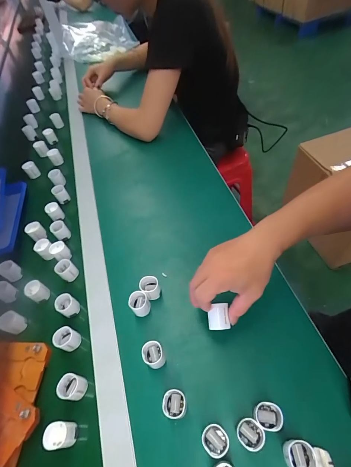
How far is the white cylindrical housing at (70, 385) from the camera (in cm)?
38.2
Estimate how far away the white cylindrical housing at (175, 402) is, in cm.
34.5
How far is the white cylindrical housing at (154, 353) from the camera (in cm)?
38.4
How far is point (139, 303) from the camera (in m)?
0.415
